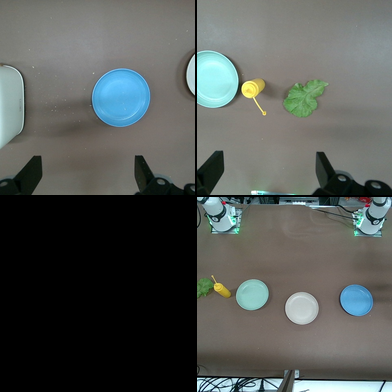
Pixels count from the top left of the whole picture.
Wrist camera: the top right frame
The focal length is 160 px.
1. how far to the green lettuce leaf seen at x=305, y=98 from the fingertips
40.9 cm
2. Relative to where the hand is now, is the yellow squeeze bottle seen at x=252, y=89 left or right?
left
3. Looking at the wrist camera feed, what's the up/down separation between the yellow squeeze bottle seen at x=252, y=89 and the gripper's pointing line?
up 5.4 cm
